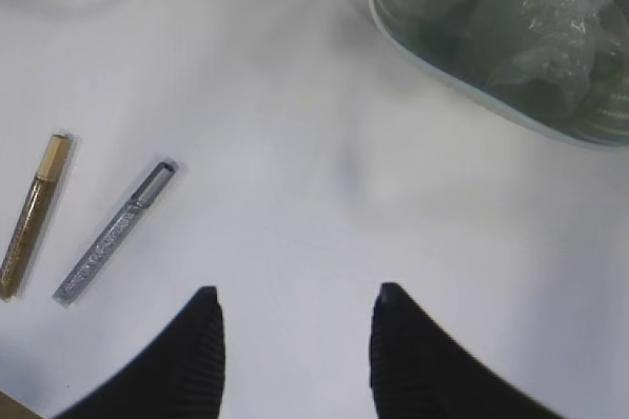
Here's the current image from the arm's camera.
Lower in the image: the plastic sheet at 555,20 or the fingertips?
The fingertips.
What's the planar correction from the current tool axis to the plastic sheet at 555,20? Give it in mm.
Right by 136 mm; up by 43 mm.
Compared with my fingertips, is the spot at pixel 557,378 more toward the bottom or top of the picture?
Bottom.
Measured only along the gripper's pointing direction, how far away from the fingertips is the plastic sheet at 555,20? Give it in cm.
17 cm.
